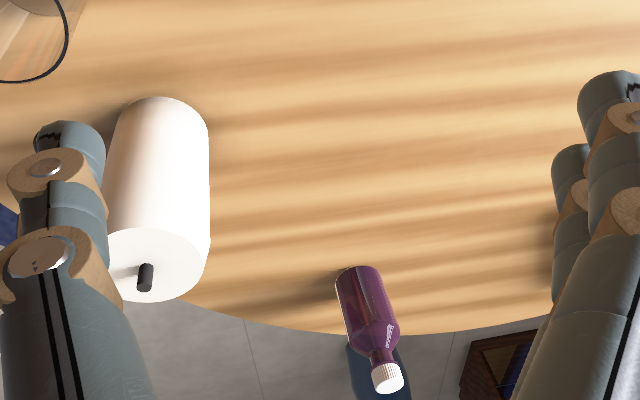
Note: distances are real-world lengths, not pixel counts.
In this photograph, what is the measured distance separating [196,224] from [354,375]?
71.33 inches

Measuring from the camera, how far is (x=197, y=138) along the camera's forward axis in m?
0.347

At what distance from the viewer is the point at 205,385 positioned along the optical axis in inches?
81.94

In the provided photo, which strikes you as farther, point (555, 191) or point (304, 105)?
point (304, 105)

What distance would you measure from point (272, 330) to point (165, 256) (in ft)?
5.598

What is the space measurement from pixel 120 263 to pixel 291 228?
0.717 feet

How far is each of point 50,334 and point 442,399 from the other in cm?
282.6

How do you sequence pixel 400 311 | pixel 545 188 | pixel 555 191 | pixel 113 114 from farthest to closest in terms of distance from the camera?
pixel 400 311
pixel 545 188
pixel 113 114
pixel 555 191

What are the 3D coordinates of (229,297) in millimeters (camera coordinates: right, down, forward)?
(-99, 107, 524)

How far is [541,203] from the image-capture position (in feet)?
1.687

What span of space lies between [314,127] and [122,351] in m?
0.343

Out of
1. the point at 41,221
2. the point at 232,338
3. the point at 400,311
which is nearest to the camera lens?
the point at 41,221

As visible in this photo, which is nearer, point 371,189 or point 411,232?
point 371,189

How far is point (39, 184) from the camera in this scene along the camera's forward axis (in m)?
0.096

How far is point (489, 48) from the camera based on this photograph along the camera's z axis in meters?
0.382

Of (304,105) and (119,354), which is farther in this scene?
(304,105)

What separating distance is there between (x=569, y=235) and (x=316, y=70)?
297 millimetres

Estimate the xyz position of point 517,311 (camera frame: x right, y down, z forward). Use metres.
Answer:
(0.267, 0.151, 0.648)

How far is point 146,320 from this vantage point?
173.0 centimetres

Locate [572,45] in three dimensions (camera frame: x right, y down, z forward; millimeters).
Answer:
(208, -127, 394)

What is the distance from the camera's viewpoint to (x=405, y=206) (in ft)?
1.577

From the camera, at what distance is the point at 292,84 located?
372mm

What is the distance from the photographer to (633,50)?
0.408m
